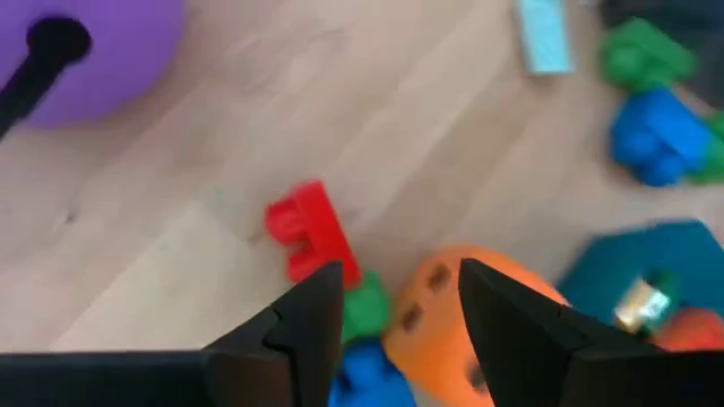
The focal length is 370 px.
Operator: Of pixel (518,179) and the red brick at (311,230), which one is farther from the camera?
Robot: Pixel (518,179)
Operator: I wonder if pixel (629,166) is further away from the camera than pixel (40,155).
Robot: Yes
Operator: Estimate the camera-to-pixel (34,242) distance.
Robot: 18.9cm
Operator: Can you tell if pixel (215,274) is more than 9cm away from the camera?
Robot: Yes
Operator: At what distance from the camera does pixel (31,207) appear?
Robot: 19.0cm
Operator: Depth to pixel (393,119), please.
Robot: 25.0cm
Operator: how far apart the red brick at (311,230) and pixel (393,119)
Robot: 10.0cm
